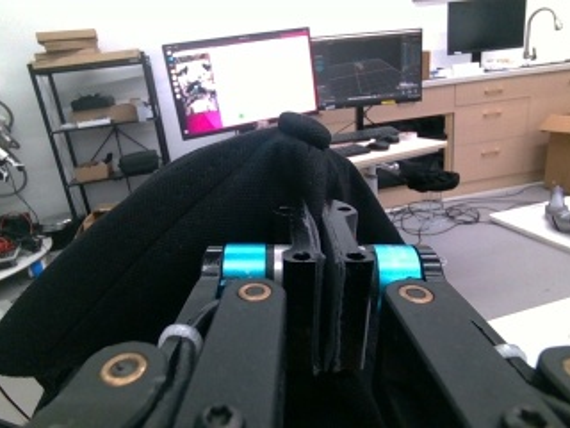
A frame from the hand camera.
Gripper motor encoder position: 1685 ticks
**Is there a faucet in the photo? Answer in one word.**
Yes

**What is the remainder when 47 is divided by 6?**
The remainder is 5.

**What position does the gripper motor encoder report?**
The gripper motor encoder reports a position of 1685 ticks.

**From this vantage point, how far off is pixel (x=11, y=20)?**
The camera is 2.52 m from pixel (x=11, y=20).

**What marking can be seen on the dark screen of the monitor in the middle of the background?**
It shows a pale grid on a dark background.

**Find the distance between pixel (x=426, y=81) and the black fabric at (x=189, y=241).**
2.77 m or so.

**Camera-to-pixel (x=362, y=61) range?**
I'd say 1.78 m.

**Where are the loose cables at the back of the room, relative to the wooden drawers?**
The loose cables are lying on the floor in front of the wooden drawers.

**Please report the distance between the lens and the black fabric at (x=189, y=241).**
Around 0.13 m.

